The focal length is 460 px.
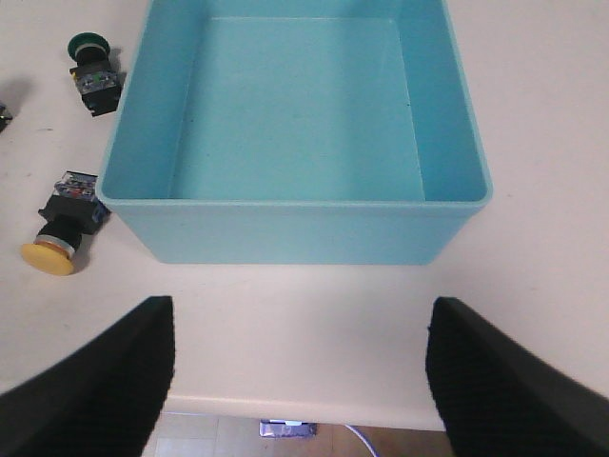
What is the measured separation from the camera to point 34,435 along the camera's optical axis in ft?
0.195

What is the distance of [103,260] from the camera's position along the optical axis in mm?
371

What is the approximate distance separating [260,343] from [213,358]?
34 millimetres

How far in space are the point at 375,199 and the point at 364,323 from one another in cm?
10.6

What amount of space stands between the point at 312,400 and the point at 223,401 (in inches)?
2.37

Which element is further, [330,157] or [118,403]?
[330,157]

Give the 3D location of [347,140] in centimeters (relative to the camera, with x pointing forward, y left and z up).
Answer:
(42.4, -3.6, 7.1)

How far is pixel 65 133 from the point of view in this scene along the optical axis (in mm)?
437

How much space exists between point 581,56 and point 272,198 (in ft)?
1.208

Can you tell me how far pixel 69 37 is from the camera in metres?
0.505

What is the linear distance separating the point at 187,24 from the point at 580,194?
1.303 feet

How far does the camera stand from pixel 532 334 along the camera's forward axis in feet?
1.129

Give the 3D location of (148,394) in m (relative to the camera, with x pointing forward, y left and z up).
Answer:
(0.099, 0.034, -0.037)

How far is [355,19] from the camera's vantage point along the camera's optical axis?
0.511 metres

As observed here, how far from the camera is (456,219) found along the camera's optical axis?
289 millimetres

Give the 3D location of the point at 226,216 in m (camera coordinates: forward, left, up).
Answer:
(0.290, 0.051, 0.001)

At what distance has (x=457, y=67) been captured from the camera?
0.335 meters

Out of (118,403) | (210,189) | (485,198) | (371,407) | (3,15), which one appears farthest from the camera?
(3,15)

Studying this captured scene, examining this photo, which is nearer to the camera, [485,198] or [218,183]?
[485,198]

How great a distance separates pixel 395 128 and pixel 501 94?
123mm

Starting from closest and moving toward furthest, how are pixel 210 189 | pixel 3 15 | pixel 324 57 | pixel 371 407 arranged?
pixel 371 407 → pixel 210 189 → pixel 324 57 → pixel 3 15

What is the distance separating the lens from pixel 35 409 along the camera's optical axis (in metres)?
0.067

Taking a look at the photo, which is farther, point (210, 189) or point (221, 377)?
point (210, 189)
